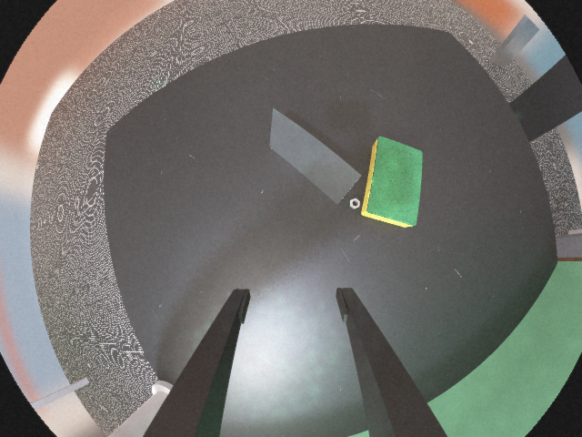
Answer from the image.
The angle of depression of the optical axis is 82°.
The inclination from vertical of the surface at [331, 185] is 18°.
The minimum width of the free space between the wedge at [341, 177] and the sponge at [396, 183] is 0.025 meters.
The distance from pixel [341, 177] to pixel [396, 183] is 0.082 meters.
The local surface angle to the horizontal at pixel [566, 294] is 90°.
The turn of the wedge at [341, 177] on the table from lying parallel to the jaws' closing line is 44°.
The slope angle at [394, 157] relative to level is 0°.
